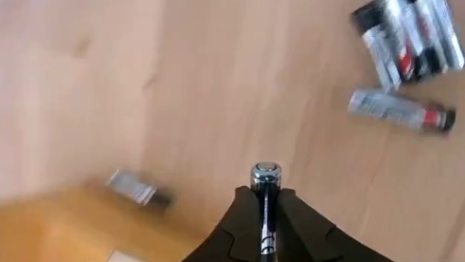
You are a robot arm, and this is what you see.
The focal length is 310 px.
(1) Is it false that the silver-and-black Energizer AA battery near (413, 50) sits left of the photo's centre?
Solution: Yes.
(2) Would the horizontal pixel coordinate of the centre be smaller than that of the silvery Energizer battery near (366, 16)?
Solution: Yes.
